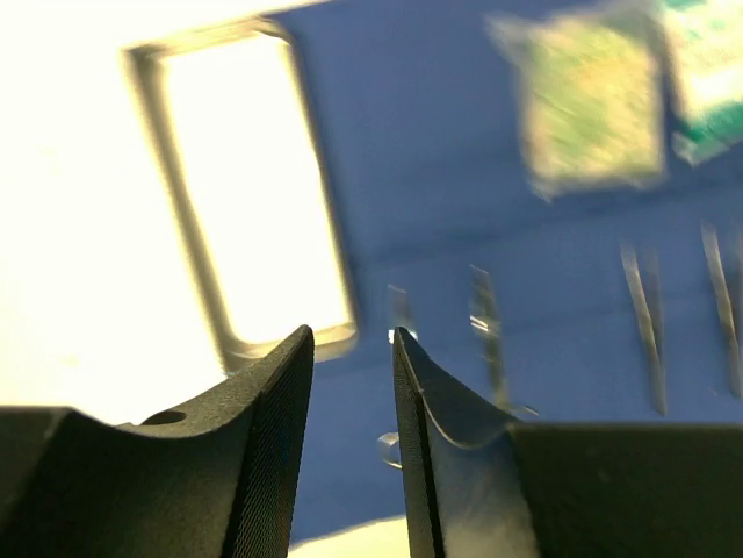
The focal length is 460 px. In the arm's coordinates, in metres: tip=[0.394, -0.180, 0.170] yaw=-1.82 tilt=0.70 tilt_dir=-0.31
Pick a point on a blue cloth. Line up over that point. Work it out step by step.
Blue cloth: pixel (409, 80)
Spot straight below the gripper: (350, 266)
Error right in the picture ≈ 0.035 m
Error up in the picture ≈ 0.117 m
Picture right, in the arm's axes = (cos(yaw), sin(yaw)) = (cos(-1.82), sin(-1.82)) = (-0.247, -0.969)
Picture up, in the arm's axes = (-sin(yaw), cos(yaw)) = (0.969, -0.247)
Move = error right × picture right + error up × picture up = 0.035 × (-0.247, -0.969) + 0.117 × (0.969, -0.247) = (0.105, -0.063) m
New position = tip + move = (0.394, -0.180) + (0.105, -0.063) = (0.499, -0.243) m
Distance to move = √(0.105² + (-0.063)²) = 0.122 m
Already lined up (within 0.02 m)? 0.122 ≥ 0.02, so no
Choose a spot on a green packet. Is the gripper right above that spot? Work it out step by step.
Green packet: pixel (589, 84)
Spot straight below the gripper: (350, 266)
Error right in the picture ≈ 0.136 m
Error up in the picture ≈ 0.111 m
Picture right, in the arm's axes = (cos(yaw), sin(yaw)) = (cos(-1.82), sin(-1.82)) = (-0.247, -0.969)
Picture up, in the arm's axes = (-sin(yaw), cos(yaw)) = (0.969, -0.247)
Move = error right × picture right + error up × picture up = 0.136 × (-0.247, -0.969) + 0.111 × (0.969, -0.247) = (0.074, -0.159) m
New position = tip + move = (0.394, -0.180) + (0.074, -0.159) = (0.468, -0.339) m
Distance to move = √(0.074² + (-0.159)²) = 0.175 m
Lined up (within 0.02 m)? 0.175 ≥ 0.02, so no
